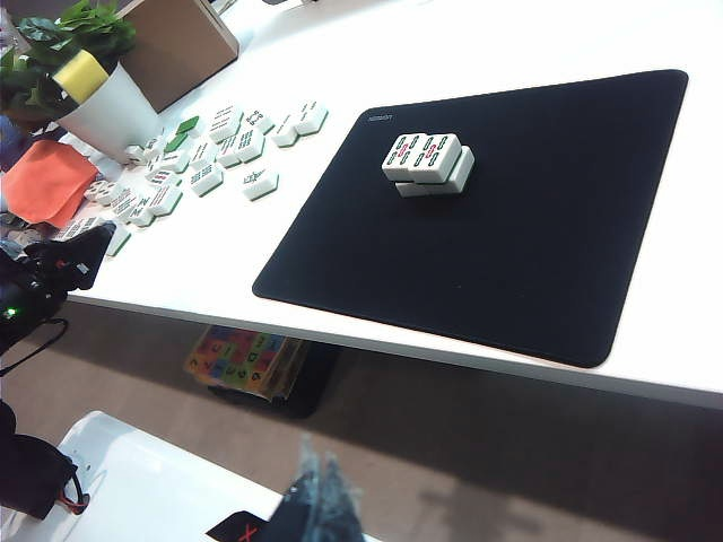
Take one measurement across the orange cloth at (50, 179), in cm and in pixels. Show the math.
Physical size ≈ 16.1 cm
Opposite edges: (21, 217), (74, 150)
Size in pixels = sqrt((74 - 21)^2 + (217 - 150)^2) = 85 px
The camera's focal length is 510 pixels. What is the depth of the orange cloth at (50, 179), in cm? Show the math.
Depth = focal length * physical size / size in pixels = 510 * 16.1 / 85 = 96.6 cm
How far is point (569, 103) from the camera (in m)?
0.48
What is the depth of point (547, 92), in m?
0.50
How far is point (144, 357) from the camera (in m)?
2.06
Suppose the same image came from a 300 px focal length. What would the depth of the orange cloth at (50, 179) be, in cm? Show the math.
Depth = focal length * physical size / size in pixels = 300 * 16.1 / 85 = 56.8 cm
